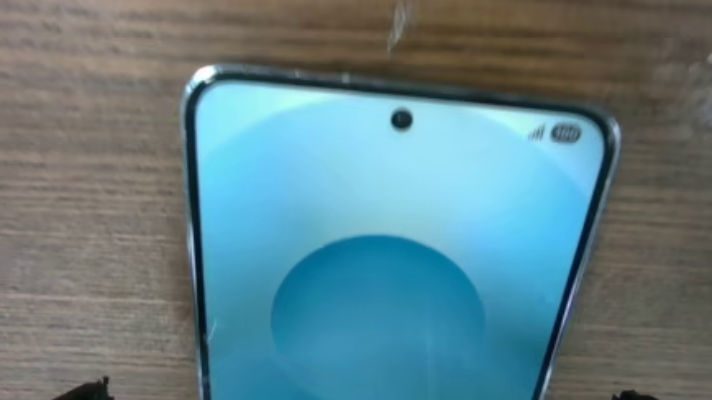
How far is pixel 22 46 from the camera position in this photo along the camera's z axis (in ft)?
0.305

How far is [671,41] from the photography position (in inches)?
3.46

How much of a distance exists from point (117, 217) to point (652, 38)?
0.101 metres

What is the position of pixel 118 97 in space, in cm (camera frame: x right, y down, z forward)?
(-4.1, -1.8, 9.6)

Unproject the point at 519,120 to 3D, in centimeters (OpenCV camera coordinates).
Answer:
(2.8, -1.3, 9.0)

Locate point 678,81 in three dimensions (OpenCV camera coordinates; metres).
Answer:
(0.056, -0.020, 0.090)

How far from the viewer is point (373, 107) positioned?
0.090 m

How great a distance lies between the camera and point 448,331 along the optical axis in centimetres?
10.7

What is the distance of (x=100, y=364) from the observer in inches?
4.65

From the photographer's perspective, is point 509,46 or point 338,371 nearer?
point 509,46

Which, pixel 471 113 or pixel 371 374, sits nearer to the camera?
pixel 471 113

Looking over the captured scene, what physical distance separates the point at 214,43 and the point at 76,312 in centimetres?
6.5

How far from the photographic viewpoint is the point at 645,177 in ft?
0.317

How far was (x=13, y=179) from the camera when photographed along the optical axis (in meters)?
0.102

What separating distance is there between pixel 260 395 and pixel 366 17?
0.265ft

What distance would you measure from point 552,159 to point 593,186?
0.010 metres

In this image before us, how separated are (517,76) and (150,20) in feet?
0.204

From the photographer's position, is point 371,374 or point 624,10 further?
point 371,374

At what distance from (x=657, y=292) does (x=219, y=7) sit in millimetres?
99

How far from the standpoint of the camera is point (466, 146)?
0.092 metres

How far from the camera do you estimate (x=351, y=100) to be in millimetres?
90
